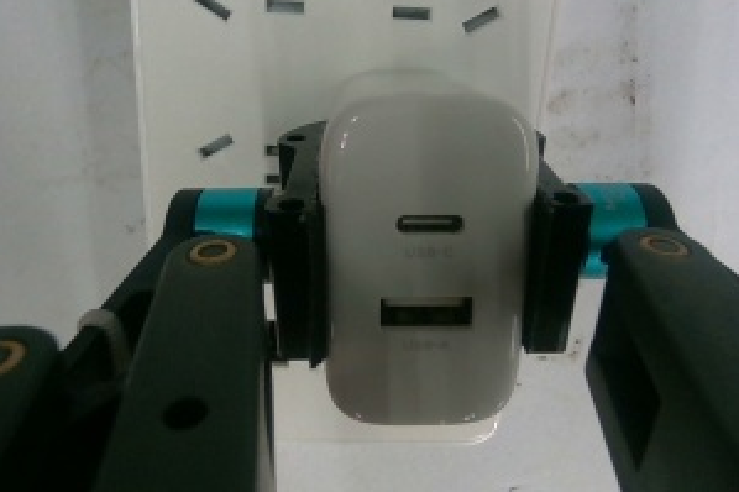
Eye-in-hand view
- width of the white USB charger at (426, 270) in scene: 3.2 centimeters.
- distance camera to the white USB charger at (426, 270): 8.9 centimeters.
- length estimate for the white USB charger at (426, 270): 6.0 centimeters.
